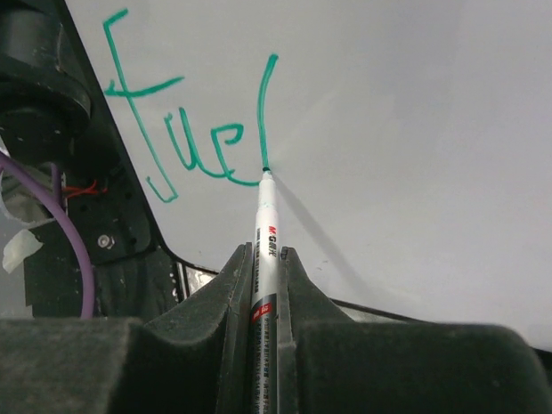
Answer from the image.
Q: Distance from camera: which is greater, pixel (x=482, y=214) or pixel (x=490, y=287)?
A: pixel (x=490, y=287)
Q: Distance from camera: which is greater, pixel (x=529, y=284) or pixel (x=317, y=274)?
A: pixel (x=317, y=274)
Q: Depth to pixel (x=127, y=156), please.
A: 8.5 inches
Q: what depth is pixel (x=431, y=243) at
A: 7.5 inches
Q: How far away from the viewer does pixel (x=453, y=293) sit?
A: 8.5 inches
